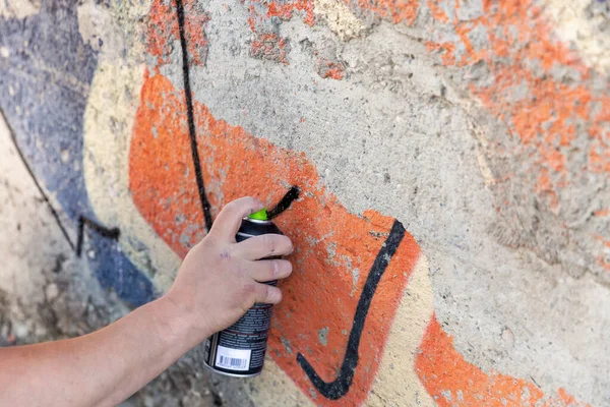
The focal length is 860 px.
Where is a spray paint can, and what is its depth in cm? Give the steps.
Position in the image: (251, 327)
Endpoints: (235, 375), (263, 209)
Size in the image = √((263 - 235)² + (375 - 209)²) = 168 px
Actual size ≈ 19.0 cm
Depth = focal length × actual size / size in the image = 860 × 19.0 / 168 = 97.3 cm
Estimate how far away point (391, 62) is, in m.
0.847
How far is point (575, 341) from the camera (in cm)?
77.8
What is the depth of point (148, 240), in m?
1.234
